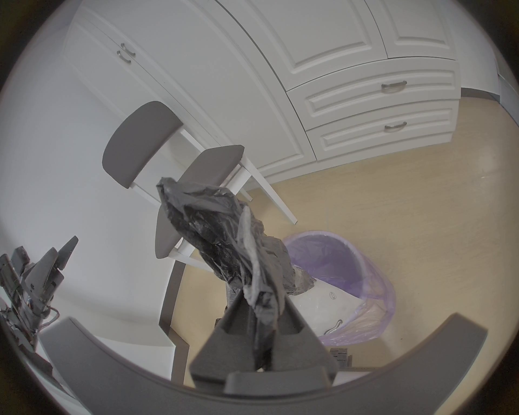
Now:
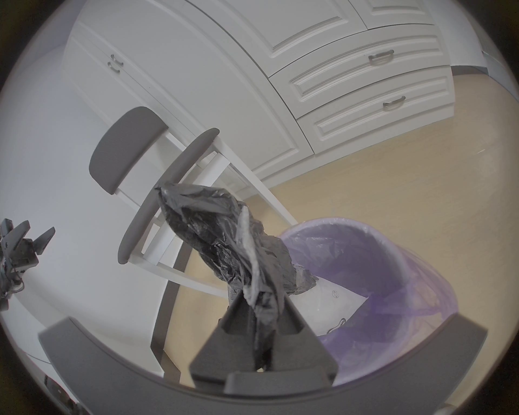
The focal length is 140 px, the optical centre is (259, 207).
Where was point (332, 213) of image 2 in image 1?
[325, 215]
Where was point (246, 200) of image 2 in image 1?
[250, 192]
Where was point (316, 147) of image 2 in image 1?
[319, 155]
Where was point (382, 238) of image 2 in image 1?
[354, 250]
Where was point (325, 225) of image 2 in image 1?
[320, 236]
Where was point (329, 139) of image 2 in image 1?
[332, 150]
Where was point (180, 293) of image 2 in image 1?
[186, 272]
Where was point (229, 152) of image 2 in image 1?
[251, 166]
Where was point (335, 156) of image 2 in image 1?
[334, 163]
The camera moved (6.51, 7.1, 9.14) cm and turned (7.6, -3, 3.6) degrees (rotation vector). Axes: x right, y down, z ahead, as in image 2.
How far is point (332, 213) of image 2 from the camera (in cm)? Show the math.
Match in image 1: (325, 215)
Lens distortion: small
With the camera's turn undone = (325, 215) rotated by (-7.6, 3, -3.6) degrees = (336, 230)
Disparity in y = 230 - 213 = 17 px
Pixels from centre = 230 - 207 = 23 px
Depth = (focal length × move down - pixels from centre × move ahead) / disparity = (140 × 7.1 - 23 × 9.14) / 17 = (994 - 210.22) / 17 = 783.78 / 17 = 46.1 cm
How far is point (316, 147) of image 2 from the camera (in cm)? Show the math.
Match in image 1: (319, 155)
Lens distortion: too large to triangulate
Estimated depth ≈ 55.5 cm
